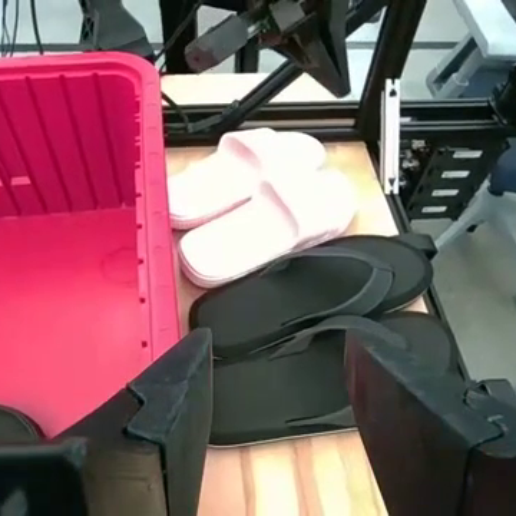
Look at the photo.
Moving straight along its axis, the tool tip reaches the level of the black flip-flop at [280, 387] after 291 mm.
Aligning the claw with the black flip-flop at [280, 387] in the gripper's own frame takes 31 mm right and 216 mm down.
